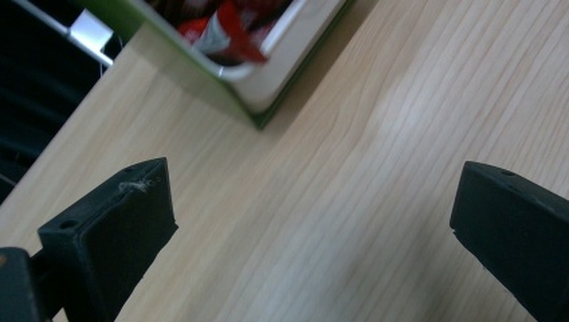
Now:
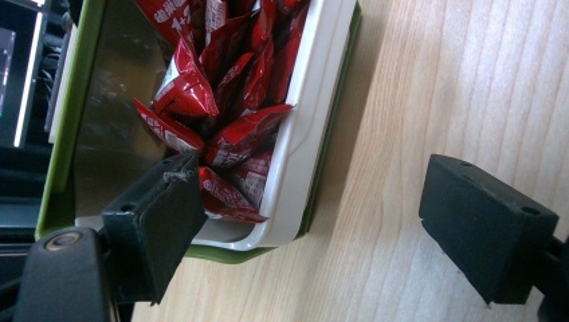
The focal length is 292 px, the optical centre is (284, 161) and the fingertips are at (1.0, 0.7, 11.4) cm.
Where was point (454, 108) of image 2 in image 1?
[417, 54]
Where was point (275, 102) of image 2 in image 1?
out of view
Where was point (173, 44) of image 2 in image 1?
out of view
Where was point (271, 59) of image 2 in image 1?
out of view
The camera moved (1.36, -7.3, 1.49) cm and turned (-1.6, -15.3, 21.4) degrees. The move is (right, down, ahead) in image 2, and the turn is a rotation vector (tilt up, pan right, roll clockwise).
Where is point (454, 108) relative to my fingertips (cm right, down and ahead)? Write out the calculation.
In image 1: (417, 54)
Lens distortion: small
With the camera's turn undone = (417, 54) rotated by (1.6, 15.3, -21.4) degrees = (465, -37)
Shift in y = -37 - 108 = -145 px
Pixels from centre = -37 - 161 = -198 px
Depth = (focal length · move down - pixels from centre · move ahead) / shift = (292 · (-7.3) - (-198) · 1.49) / (-145) = (-2131.6 - (-295.02)) / (-145) = -1836.58 / (-145) = 12.7 cm
Right of the camera = (x - centre x) · depth / focal length = (454 - 284) · 12.7 / 292 = 7.4 cm
Down from the camera = (y - centre y) · depth / focal length = (108 - 161) · 12.7 / 292 = -2.3 cm
From the fingertips = (right, down, depth) - fingertips = (7.4, -2.3, 12.7) - (1.0, 0.7, 11.4) = (6.4, -3.0, 1.3) cm
If I closed now, would that point be between the fingertips? no
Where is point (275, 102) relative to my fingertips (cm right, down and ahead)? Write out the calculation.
In image 1: out of view, so can't triangulate
Depth by eye ≈ 11.9 cm
Right of the camera = (x - centre x) · depth / focal length = (275 - 284) · 11.9 / 292 = -0.4 cm
Down from the camera = (y - centre y) · depth / focal length = (102 - 161) · 11.9 / 292 = -2.4 cm
From the fingertips = (right, down, depth) - fingertips = (-0.4, -2.4, 11.9) - (1.0, 0.7, 11.4) = (-1.4, -3.1, 0.5) cm
If I closed now, would that point be between the fingertips? no
